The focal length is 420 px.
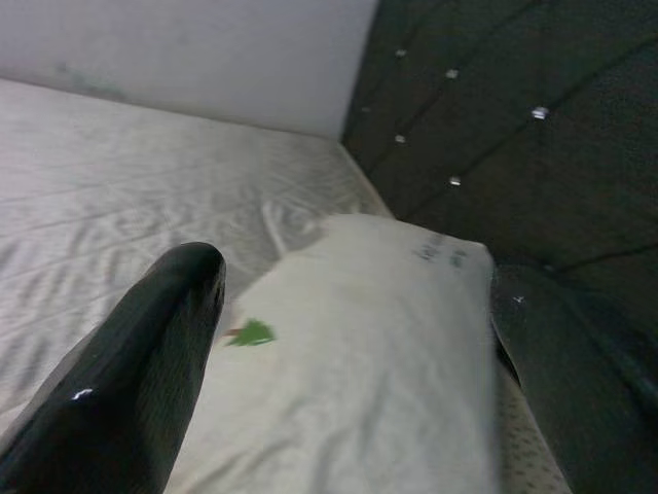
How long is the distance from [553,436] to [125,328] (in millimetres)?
78

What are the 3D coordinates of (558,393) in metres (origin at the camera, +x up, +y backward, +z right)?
(-0.027, -0.076, 0.041)

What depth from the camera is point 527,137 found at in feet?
2.145

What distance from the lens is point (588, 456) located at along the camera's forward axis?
68 mm

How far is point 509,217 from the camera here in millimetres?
676

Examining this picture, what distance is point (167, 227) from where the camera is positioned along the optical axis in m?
0.750

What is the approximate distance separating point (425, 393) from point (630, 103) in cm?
43.9

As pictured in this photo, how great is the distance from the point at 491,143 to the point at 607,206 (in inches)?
9.80

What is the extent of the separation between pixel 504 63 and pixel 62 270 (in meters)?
0.772

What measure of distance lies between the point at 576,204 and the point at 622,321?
0.576 meters

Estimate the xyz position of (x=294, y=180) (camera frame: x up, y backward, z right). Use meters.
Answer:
(0.167, -1.067, -0.099)

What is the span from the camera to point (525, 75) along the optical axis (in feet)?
2.188

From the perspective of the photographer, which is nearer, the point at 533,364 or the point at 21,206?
the point at 533,364

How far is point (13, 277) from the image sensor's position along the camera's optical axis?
55.8 cm

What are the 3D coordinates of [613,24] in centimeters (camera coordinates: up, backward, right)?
(28.8, -54.2, 36.3)

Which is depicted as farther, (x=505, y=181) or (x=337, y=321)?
(x=505, y=181)

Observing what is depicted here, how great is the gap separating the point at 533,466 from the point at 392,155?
2.451 ft

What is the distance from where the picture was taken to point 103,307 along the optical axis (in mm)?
556

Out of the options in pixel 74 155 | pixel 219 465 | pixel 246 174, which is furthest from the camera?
pixel 246 174

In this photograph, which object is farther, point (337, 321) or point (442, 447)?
point (337, 321)

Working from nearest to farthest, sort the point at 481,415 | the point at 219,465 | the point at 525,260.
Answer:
1. the point at 219,465
2. the point at 481,415
3. the point at 525,260

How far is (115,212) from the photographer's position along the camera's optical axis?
29.42 inches

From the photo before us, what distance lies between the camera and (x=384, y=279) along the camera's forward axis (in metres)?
0.479
